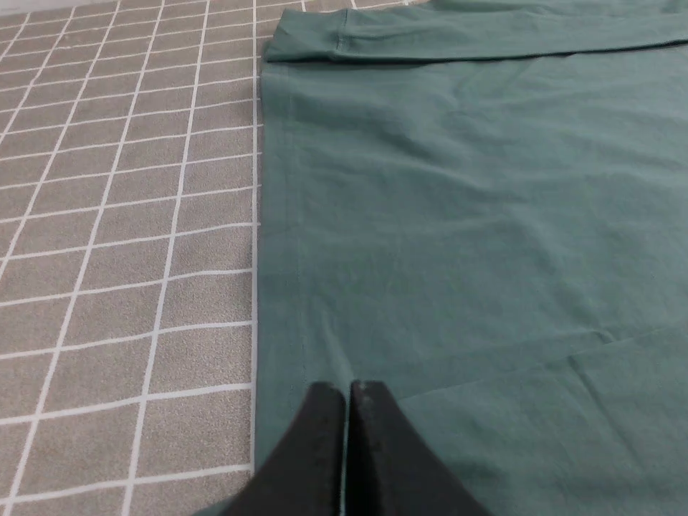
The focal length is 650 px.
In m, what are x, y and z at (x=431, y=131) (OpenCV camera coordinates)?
(0.059, -0.085, 0.439)

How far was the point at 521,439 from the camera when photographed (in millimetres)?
254

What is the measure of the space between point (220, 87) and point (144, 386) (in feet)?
0.999

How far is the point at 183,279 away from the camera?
346 millimetres

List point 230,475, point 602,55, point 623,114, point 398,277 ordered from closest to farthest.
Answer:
1. point 230,475
2. point 398,277
3. point 623,114
4. point 602,55

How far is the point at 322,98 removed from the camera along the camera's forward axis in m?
0.491

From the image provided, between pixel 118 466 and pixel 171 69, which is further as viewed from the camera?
pixel 171 69

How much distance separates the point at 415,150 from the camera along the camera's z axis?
424 millimetres

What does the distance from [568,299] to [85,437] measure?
22.7 centimetres

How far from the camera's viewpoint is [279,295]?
0.330 meters

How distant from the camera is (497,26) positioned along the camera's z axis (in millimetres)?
551

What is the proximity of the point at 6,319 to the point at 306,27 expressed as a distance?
375mm

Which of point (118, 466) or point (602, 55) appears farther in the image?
point (602, 55)

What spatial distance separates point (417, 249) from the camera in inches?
13.72

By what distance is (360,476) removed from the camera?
0.095 meters

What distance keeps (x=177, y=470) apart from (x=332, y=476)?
195mm

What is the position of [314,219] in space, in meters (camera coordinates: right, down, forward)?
(-0.017, -0.022, 0.377)

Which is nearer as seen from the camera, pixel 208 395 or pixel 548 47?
pixel 208 395

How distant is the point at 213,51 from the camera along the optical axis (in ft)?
1.908

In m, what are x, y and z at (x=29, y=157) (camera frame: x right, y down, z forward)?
(-0.225, -0.072, 0.463)

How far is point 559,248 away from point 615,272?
1.19 inches

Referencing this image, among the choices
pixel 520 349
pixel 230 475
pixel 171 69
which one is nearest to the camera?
pixel 230 475

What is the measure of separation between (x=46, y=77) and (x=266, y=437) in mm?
444
